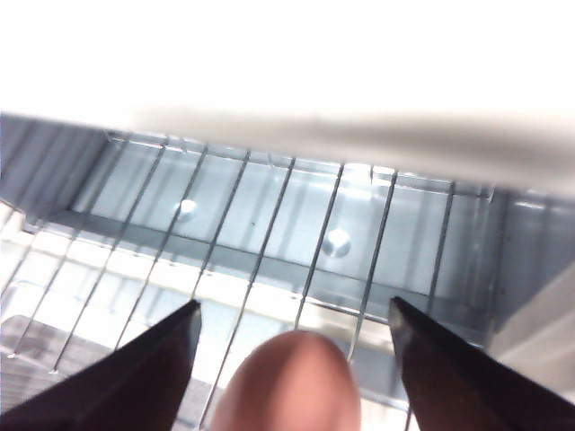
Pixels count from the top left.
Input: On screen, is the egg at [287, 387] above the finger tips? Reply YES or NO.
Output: NO
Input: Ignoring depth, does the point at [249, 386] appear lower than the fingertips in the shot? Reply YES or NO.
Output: YES
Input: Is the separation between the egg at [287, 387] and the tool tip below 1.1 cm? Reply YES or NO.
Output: NO
